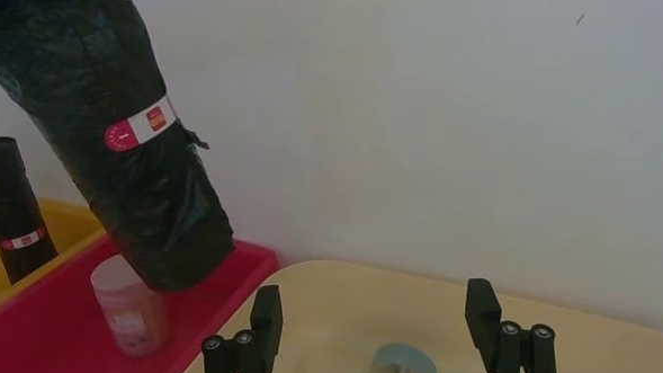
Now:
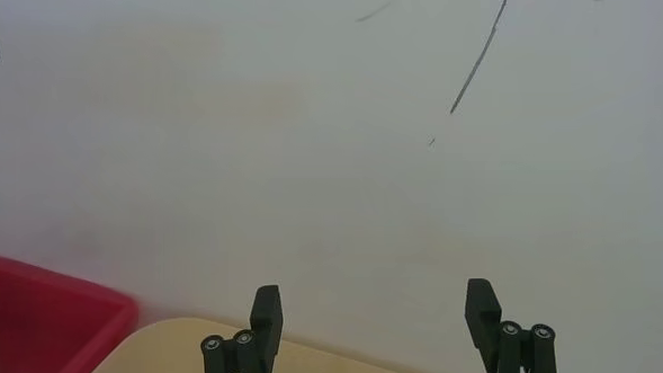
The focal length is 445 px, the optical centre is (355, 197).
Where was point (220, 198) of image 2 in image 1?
[345, 134]
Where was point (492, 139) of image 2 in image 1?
[656, 2]
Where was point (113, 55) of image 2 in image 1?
[230, 3]
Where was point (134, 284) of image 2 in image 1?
[271, 237]
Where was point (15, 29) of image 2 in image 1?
out of view
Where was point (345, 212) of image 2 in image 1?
[479, 127]
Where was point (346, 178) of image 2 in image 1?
[477, 87]
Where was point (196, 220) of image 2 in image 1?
[323, 161]
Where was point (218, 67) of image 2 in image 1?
out of view
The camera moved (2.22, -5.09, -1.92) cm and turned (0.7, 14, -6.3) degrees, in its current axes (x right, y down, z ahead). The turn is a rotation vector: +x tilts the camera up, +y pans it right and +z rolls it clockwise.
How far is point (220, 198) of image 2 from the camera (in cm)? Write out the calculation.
In image 1: (345, 134)
Lens distortion: small
Corrected for the turn = (345, 134) rotated by (-0.7, -14, 6.3) degrees = (241, 131)
Shift in y = 131 − 198 = -67 px
Pixels from centre = 131 − 197 = -66 px
Depth = (focal length × move down − pixels from centre × move ahead) / shift = (445 × (-5.09) − (-66) × (-1.92)) / (-67) = (-2265.05 − 126.72) / (-67) = -2391.77 / (-67) = 35.7 cm
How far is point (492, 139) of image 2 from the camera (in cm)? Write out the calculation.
In image 1: (656, 2)
Lens distortion: small
Corrected for the turn = (656, 2) rotated by (-0.7, -14, 6.3) degrees = (533, 56)
Shift in y = 56 − 139 = -83 px
Pixels from centre = 56 − 197 = -141 px
Depth = (focal length × move down − pixels from centre × move ahead) / shift = (445 × (-5.09) − (-141) × (-1.92)) / (-83) = (-2265.05 − 270.72) / (-83) = -2535.77 / (-83) = 30.6 cm
